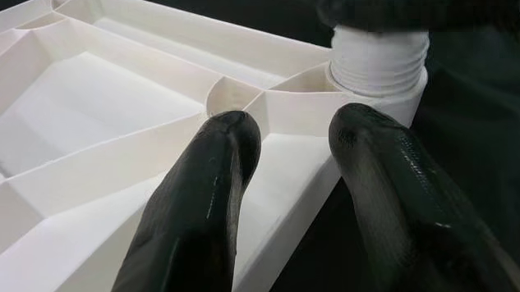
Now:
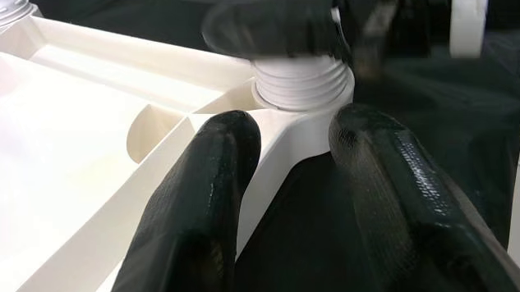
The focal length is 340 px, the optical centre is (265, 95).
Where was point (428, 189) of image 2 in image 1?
on the gripper
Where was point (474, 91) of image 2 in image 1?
out of view
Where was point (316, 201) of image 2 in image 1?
hidden
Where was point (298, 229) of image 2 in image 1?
hidden
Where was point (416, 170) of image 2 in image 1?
on the gripper
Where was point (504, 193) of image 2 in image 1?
out of view
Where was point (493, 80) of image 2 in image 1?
out of view
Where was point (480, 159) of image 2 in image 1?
out of view
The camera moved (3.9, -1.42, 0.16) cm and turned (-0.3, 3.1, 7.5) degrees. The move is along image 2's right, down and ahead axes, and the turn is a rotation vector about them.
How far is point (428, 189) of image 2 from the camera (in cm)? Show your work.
Same point in image 1: it moves with the camera, so can't triangulate
Estimated depth ~ 5.9 cm
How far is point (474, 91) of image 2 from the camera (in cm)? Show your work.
Same point in image 1: out of view, so can't triangulate
Estimated depth ~ 23.1 cm
